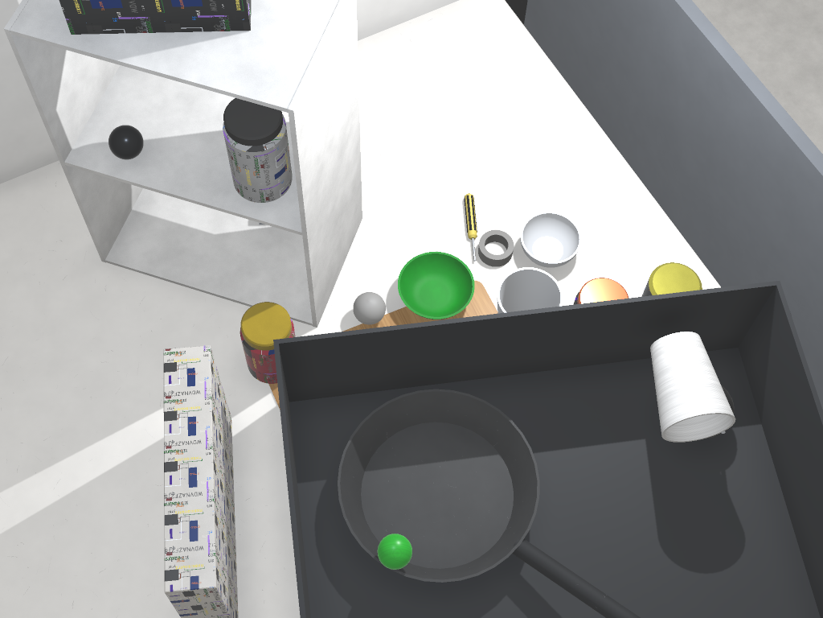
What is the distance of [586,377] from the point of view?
1.494 m

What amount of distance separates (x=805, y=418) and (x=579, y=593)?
1.077 feet

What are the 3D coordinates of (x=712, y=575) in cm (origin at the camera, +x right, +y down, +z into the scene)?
(35.7, 31.6, 137.6)

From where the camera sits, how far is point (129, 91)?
4.623 ft

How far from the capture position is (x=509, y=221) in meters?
1.609

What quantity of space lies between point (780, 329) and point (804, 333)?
237 mm

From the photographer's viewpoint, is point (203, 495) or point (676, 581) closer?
point (203, 495)

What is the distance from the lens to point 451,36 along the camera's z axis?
1762mm

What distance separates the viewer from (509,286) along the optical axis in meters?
1.456

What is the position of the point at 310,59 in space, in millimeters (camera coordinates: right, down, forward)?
(-100, -246, 1150)

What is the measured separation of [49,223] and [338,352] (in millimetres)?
498

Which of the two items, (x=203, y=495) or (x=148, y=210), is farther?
(x=148, y=210)

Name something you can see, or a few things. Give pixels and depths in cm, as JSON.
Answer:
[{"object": "jar", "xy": [262, 336], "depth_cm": 139.2}]

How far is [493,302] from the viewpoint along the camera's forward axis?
154.9 centimetres

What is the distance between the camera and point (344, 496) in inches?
53.99

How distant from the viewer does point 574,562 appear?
1.380 meters

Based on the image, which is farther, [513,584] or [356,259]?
[356,259]

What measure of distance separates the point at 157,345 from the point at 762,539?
79.4 centimetres
